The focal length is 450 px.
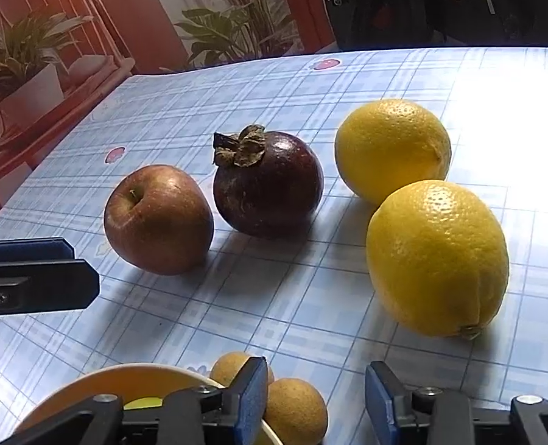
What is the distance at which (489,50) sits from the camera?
32.9cm

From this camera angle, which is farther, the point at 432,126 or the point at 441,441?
the point at 432,126

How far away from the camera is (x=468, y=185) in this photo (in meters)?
0.234

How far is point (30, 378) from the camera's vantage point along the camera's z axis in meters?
0.268

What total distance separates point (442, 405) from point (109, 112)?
0.570m

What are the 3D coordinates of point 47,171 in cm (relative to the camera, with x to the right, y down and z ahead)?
(-28.3, -6.8, 51.7)

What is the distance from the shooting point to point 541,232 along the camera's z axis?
191mm

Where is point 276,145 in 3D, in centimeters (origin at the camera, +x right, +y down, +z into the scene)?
(0.1, -4.0, 23.4)

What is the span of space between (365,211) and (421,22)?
0.971 meters

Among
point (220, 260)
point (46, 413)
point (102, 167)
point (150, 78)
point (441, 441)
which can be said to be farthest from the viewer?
point (150, 78)

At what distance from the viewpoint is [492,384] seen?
0.154 meters

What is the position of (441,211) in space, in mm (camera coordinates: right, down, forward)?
(60, -5, 155)

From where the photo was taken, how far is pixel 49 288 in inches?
6.02

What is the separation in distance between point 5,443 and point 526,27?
1.008 m

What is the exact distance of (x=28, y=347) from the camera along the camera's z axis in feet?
0.953

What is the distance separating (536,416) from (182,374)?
5.77 inches

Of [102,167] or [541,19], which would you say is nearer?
[102,167]

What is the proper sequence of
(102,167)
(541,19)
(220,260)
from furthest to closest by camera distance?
(541,19)
(102,167)
(220,260)

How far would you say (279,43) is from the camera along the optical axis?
108.6 cm

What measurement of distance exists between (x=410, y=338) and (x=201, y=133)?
0.280m

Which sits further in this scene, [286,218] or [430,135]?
[286,218]

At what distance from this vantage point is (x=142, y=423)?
8.8 centimetres

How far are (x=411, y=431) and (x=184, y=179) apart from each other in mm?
197
